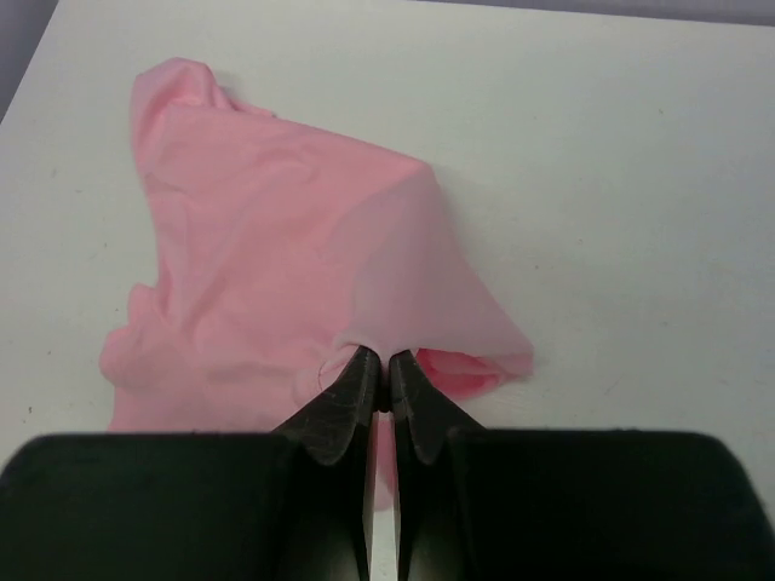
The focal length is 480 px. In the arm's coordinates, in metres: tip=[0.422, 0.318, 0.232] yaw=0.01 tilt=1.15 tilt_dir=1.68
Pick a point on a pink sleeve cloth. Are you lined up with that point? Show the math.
Pink sleeve cloth: pixel (305, 241)
Spot straight below the gripper: (442, 392)
Gap right in the image ≈ -0.113 m
Gap up in the image ≈ 0.126 m
Image right, in the arm's axes = (cos(yaw), sin(yaw)) = (cos(0.01), sin(0.01)) = (1.000, 0.010)
Image up, in the arm's axes = (-sin(yaw), cos(yaw)) = (-0.010, 1.000)
Move = gap right × image right + gap up × image up = -0.113 × (1.000, 0.010) + 0.126 × (-0.010, 1.000) = (-0.114, 0.125) m
Target = tip + move = (0.422, 0.318) + (-0.114, 0.125) = (0.308, 0.443) m
Length of the move = √((-0.114)² + 0.125²) = 0.169 m
Lined up (within 0.02 m)? 0.169 ≥ 0.02, so no
